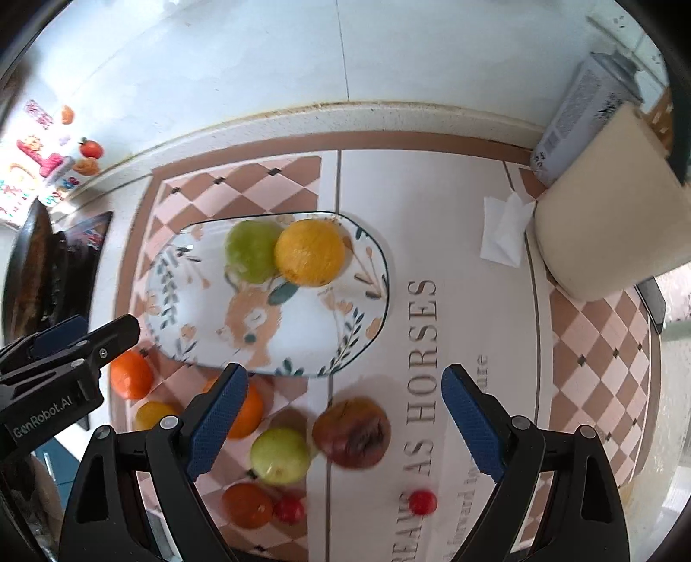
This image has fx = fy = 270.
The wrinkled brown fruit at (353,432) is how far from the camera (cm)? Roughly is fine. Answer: 18
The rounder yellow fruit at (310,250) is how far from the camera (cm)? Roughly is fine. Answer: 21
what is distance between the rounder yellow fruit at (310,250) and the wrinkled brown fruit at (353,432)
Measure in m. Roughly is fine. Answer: 0.14
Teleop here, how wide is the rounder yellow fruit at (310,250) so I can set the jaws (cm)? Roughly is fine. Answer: 6
